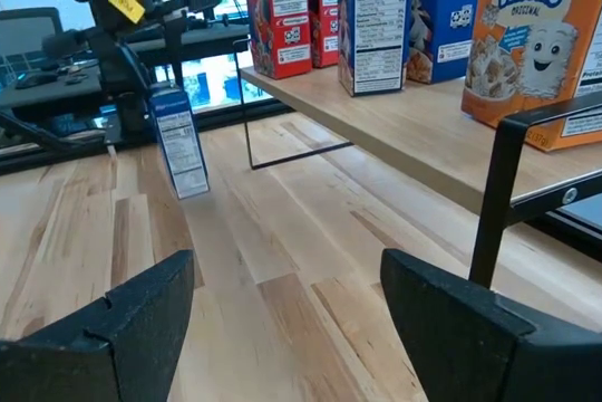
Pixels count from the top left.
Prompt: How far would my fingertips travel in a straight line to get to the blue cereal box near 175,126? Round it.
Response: Looks like 12 in.

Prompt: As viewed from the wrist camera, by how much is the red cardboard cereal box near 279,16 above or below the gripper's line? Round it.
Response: Go 4 in up.

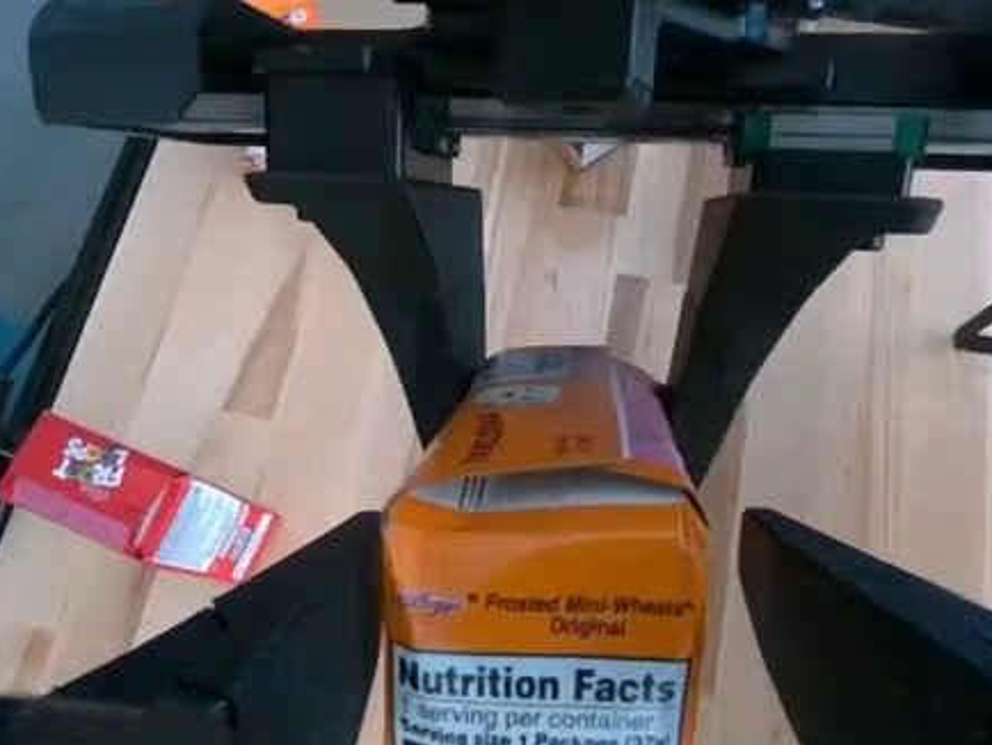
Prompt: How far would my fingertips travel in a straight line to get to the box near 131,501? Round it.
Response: Looks like 10 in.

